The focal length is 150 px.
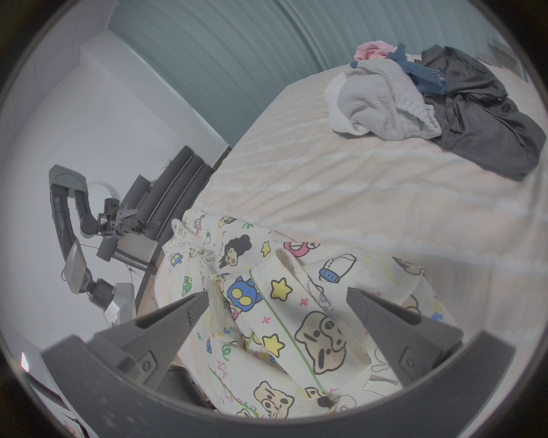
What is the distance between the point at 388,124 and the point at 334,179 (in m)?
0.139

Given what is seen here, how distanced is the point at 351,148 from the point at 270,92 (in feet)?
5.018

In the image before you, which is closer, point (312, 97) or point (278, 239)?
point (278, 239)

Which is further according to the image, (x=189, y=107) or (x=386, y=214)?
(x=189, y=107)

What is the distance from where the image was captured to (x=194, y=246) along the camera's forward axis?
0.297 meters

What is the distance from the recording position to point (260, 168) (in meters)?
0.369

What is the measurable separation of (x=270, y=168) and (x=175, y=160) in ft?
5.889

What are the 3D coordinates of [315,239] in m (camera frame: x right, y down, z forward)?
(0.055, 0.026, 0.188)

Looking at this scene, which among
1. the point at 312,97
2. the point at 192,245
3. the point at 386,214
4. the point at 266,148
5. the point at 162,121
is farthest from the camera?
the point at 162,121

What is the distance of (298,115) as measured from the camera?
439 mm

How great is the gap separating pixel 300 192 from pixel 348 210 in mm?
88

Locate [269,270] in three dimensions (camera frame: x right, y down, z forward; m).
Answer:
(-0.005, 0.055, 0.154)

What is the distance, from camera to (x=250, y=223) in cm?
25.2

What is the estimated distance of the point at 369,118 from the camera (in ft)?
0.637

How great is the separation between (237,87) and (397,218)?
6.060ft

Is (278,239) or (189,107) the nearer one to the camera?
(278,239)

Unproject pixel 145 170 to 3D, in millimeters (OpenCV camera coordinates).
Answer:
(-1493, -560, 1333)

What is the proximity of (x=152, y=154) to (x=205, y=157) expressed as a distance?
68.9 centimetres

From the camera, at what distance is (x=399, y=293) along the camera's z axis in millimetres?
102

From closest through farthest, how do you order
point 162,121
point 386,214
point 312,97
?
point 386,214 → point 312,97 → point 162,121

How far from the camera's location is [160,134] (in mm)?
1345

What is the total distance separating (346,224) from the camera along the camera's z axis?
17.3 centimetres

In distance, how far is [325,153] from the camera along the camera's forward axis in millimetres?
263
